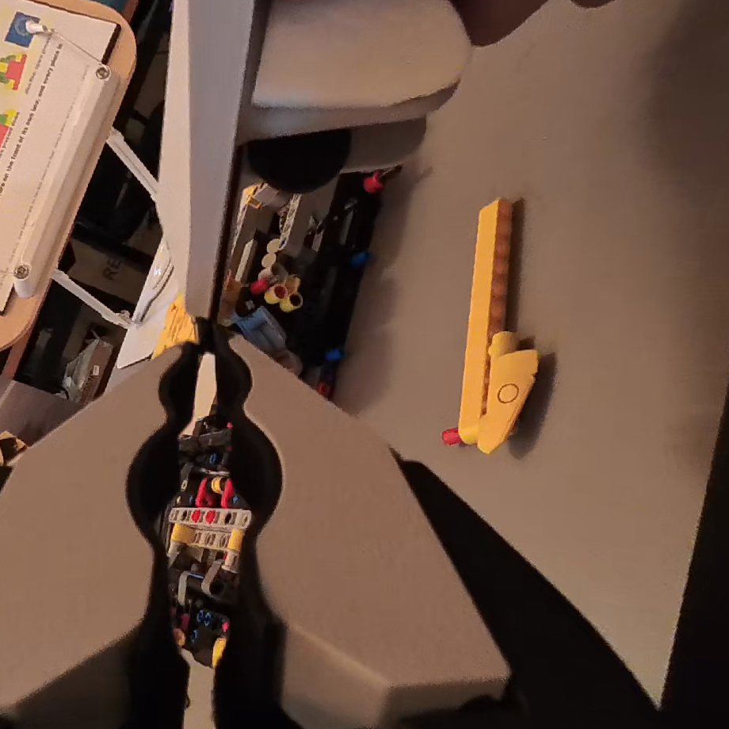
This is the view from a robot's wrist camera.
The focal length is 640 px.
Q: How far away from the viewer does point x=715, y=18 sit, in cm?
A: 20.3 centimeters
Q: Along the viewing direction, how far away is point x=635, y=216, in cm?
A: 19.3 centimeters
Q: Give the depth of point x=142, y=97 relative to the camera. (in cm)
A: 257.0 centimeters
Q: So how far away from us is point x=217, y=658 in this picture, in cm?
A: 23.7 centimeters
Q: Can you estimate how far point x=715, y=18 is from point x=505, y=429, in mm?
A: 122 millimeters
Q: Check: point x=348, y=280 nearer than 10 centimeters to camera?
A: no
